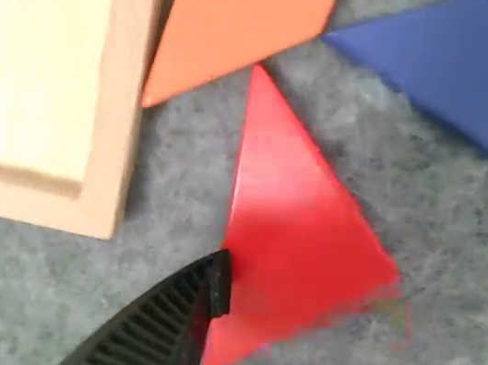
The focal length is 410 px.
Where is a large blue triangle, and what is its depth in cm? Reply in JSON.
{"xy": [444, 52], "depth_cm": 10.1}
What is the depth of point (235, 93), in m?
0.108
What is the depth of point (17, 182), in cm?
10.6
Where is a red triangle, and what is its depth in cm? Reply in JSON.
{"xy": [309, 259], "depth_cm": 11.9}
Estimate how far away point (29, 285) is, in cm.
12.2
